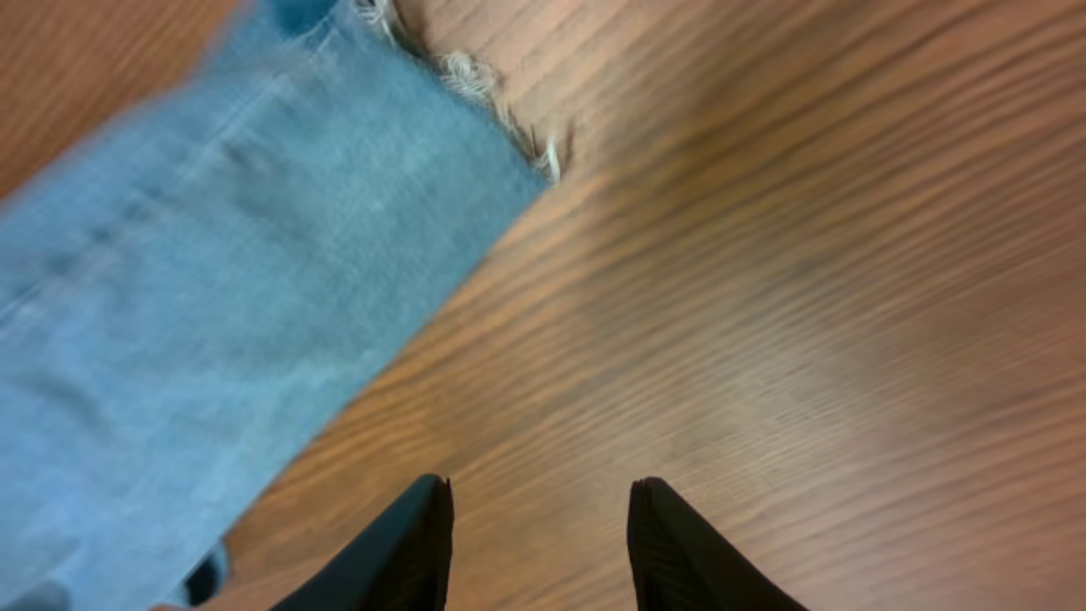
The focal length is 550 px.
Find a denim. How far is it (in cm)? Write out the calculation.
Pixel: (246, 238)
Edge pixels: (45, 171), (318, 430)
Size in the image = sqrt((318 - 45)^2 + (430 - 171)^2) = 376 px
Real size: about 16.3 cm
Distance from the camera = focal length * real size / size in the image = 550 * 16.3 / 376 = 23.8 cm
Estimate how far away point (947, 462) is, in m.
0.225
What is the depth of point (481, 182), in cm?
20.9
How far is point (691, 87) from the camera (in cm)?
18.6
